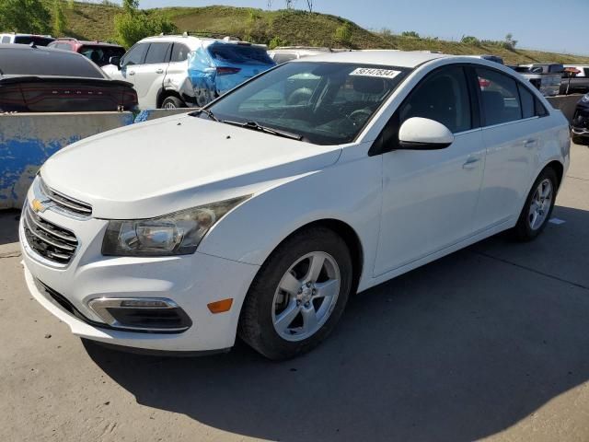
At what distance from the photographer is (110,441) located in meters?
2.30

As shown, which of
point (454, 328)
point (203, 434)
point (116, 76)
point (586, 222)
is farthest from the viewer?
point (116, 76)

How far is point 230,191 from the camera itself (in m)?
2.46

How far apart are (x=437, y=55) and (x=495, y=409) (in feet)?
8.34

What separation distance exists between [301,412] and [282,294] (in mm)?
616

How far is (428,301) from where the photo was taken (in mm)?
3740

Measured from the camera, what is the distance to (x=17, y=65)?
648cm

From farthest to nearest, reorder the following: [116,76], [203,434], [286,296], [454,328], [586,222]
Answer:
[116,76] > [586,222] > [454,328] > [286,296] > [203,434]

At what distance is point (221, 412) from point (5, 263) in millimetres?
2497

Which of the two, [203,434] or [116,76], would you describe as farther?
[116,76]

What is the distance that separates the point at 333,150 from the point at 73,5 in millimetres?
50778

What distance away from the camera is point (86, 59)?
7133 millimetres

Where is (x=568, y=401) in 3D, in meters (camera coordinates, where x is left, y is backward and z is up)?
(-1.48, -2.76, -0.98)

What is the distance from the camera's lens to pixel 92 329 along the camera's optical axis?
2.43 meters

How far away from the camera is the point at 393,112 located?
10.4ft

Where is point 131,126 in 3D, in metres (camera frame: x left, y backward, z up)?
(1.19, -3.72, 0.69)

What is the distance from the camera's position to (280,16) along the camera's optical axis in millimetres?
49375

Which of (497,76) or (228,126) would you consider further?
(497,76)

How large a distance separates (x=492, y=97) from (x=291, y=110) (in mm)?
1742

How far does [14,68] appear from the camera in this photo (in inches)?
255

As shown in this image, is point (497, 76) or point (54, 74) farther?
point (54, 74)

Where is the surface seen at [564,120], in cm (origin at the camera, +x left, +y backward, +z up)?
(-264, -497, 98)

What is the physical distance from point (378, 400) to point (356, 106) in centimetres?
179
